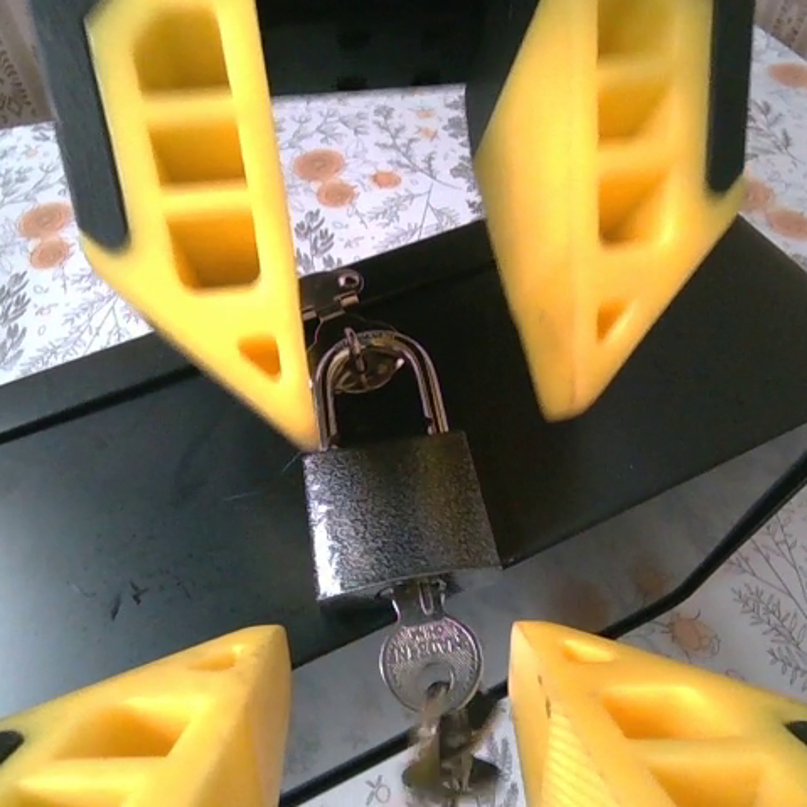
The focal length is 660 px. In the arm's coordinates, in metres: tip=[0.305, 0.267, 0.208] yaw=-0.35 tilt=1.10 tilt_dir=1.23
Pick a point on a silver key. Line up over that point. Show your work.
Silver key: at (430, 659)
Where the gripper would land: (401, 685)
Error right in the image ≈ 0.005 m
Error up in the image ≈ 0.005 m
Image right, in the arm's axes = (cos(yaw), sin(yaw)) = (cos(-0.35), sin(-0.35)) = (0.939, -0.343)
Image up, in the arm's axes = (-sin(yaw), cos(yaw)) = (0.343, 0.939)
Move = error right * image right + error up * image up = 0.005 * (0.939, -0.343) + 0.005 * (0.343, 0.939) = (0.006, 0.003) m
New position = tip + move = (0.305, 0.267) + (0.006, 0.003) = (0.311, 0.270) m
Length of the move = sqrt(0.006^2 + 0.003^2) = 0.007 m
Already lined up (within 0.02 m)? 0.007 < 0.02, so yes
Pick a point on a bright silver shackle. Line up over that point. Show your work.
Bright silver shackle: at (433, 391)
Where the gripper would land: (401, 685)
Error right in the image ≈ 0.007 m
Error up in the image ≈ 0.056 m
Image right, in the arm's axes = (cos(yaw), sin(yaw)) = (cos(-0.35), sin(-0.35)) = (0.939, -0.343)
Image up, in the arm's axes = (-sin(yaw), cos(yaw)) = (0.343, 0.939)
Move = error right * image right + error up * image up = 0.007 * (0.939, -0.343) + 0.056 * (0.343, 0.939) = (0.026, 0.050) m
New position = tip + move = (0.305, 0.267) + (0.026, 0.050) = (0.331, 0.317) m
Length of the move = sqrt(0.026^2 + 0.050^2) = 0.056 m
Already lined up (within 0.02 m)? 0.056 >= 0.02, so no
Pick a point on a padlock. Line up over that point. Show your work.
Padlock: at (403, 514)
Where the gripper would land: (401, 685)
Error right in the image ≈ 0.000 m
Error up in the image ≈ 0.026 m
Image right, in the arm's axes = (cos(yaw), sin(yaw)) = (cos(-0.35), sin(-0.35)) = (0.939, -0.343)
Image up, in the arm's axes = (-sin(yaw), cos(yaw)) = (0.343, 0.939)
Move = error right * image right + error up * image up = 0.000 * (0.939, -0.343) + 0.026 * (0.343, 0.939) = (0.009, 0.024) m
New position = tip + move = (0.305, 0.267) + (0.009, 0.024) = (0.314, 0.291) m
Length of the move = sqrt(0.009^2 + 0.024^2) = 0.026 m
Already lined up (within 0.02 m)? 0.026 >= 0.02, so no
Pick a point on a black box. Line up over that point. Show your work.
Black box: at (103, 558)
Where the gripper would land: (401, 685)
Error right in the image ≈ -0.057 m
Error up in the image ≈ 0.026 m
Image right, in the arm's axes = (cos(yaw), sin(yaw)) = (cos(-0.35), sin(-0.35)) = (0.939, -0.343)
Image up, in the arm's axes = (-sin(yaw), cos(yaw)) = (0.343, 0.939)
Move = error right * image right + error up * image up = -0.057 * (0.939, -0.343) + 0.026 * (0.343, 0.939) = (-0.045, 0.044) m
New position = tip + move = (0.305, 0.267) + (-0.045, 0.044) = (0.260, 0.311) m
Length of the move = sqrt((-0.045)^2 + 0.044^2) = 0.063 m
Already lined up (within 0.02 m)? 0.063 >= 0.02, so no
